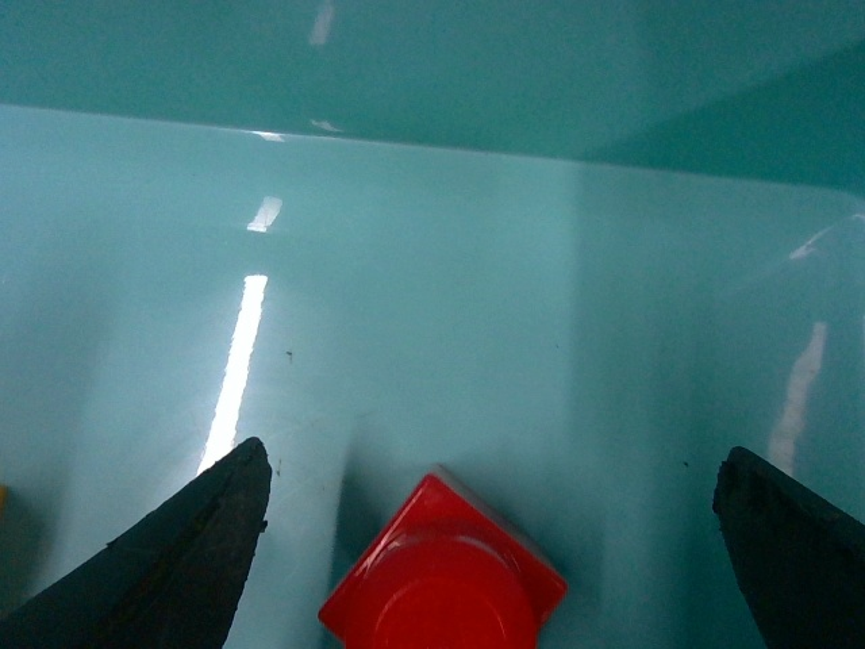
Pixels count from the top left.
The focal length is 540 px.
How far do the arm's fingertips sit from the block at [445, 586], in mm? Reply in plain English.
The block at [445, 586] lies roughly 31 millimetres from the fingertips.
